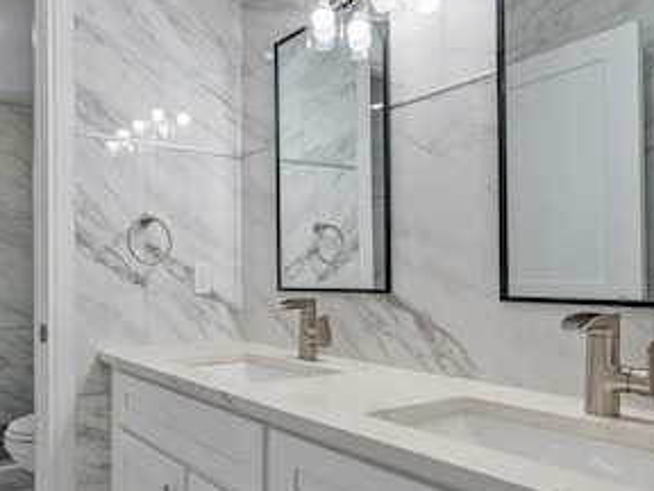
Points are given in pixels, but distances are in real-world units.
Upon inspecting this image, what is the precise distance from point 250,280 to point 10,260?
1932 millimetres

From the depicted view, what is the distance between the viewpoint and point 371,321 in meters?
1.76

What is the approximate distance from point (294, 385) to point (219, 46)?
1.38 metres

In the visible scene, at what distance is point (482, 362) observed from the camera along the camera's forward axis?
1499 millimetres

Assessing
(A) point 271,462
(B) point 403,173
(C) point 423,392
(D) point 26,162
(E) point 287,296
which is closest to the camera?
(A) point 271,462

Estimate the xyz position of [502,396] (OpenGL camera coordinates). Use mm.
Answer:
(347, -323, -1346)

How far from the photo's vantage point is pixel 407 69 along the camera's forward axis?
1.70 metres

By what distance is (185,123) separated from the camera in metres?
2.04

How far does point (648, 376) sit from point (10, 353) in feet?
10.3

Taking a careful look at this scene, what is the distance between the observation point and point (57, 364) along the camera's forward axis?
1649mm

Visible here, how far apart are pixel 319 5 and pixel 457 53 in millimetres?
457

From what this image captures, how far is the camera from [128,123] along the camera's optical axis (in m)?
1.86

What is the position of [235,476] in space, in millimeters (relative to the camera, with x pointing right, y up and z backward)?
(-198, -488, -1195)

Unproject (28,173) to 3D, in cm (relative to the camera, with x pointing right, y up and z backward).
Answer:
(-187, 46, -334)

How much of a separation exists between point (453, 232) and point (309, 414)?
72cm

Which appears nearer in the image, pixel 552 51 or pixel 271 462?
pixel 271 462

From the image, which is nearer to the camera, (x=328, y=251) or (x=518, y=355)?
(x=518, y=355)

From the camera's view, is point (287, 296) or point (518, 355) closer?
point (518, 355)

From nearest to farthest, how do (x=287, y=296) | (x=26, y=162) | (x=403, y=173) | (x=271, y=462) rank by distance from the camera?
(x=271, y=462) → (x=403, y=173) → (x=287, y=296) → (x=26, y=162)

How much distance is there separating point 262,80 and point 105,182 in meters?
0.70

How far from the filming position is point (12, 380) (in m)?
3.10

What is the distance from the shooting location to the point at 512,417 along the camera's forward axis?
1265mm

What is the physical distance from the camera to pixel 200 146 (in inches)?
81.8
